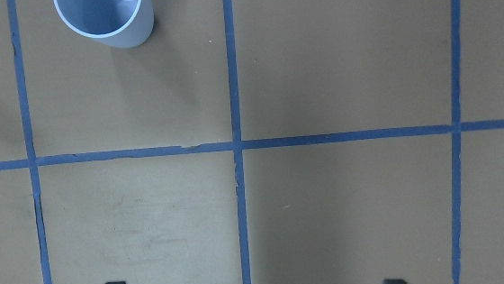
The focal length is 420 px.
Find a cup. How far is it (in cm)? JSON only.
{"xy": [106, 6], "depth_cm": 45.0}
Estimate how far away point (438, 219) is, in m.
0.474
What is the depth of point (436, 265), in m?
0.481
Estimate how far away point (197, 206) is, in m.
0.486
